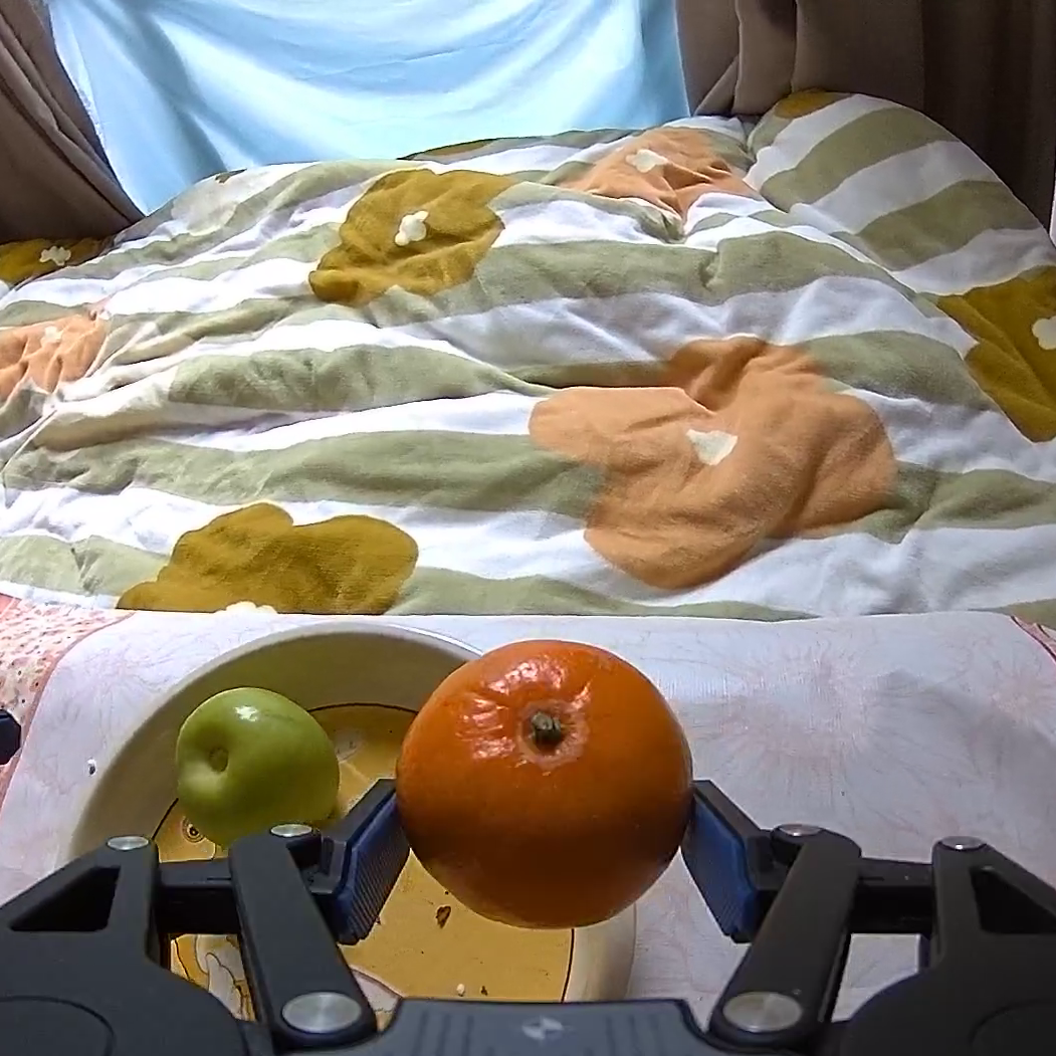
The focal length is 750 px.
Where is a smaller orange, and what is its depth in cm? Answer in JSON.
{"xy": [542, 773], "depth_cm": 11.3}
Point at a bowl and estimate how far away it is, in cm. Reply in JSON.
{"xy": [364, 677], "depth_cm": 25.7}
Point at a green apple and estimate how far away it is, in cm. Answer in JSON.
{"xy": [257, 764], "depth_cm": 20.5}
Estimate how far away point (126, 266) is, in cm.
100.8
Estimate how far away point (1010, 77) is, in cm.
72.5
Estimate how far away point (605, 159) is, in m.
0.851
